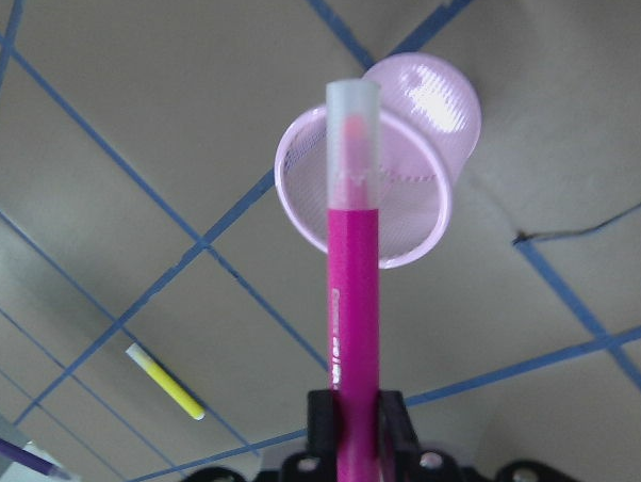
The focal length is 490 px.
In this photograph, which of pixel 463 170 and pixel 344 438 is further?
pixel 463 170

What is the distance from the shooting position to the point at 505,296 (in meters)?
0.353

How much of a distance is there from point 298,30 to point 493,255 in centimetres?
19.6

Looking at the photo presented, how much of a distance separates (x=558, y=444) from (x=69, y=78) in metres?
0.512

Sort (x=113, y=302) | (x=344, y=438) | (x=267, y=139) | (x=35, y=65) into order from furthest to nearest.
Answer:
(x=113, y=302) > (x=35, y=65) > (x=267, y=139) > (x=344, y=438)

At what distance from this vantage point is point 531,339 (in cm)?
36.4

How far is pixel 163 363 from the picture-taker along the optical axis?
62.3 centimetres

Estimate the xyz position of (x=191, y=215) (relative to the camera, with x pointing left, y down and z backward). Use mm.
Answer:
(116, -23, -444)

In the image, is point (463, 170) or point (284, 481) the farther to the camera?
point (463, 170)

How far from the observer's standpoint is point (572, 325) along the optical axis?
0.343 metres

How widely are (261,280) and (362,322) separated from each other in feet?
1.044

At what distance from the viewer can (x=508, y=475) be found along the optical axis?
0.108 metres

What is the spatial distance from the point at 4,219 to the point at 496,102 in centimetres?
57.2

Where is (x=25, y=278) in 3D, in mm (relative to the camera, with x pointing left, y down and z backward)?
(392, 50, -653)

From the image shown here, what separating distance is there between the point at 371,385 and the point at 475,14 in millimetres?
211

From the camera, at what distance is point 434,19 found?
0.271m

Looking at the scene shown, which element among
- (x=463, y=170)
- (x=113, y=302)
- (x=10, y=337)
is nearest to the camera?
(x=463, y=170)

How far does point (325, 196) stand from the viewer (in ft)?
0.912

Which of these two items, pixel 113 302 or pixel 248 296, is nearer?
pixel 248 296

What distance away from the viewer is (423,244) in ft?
0.785

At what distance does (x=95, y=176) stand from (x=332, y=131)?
0.398 meters

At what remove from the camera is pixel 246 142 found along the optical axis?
1.220 ft

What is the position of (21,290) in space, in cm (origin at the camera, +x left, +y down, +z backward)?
(41.1, 6.8, -67.7)
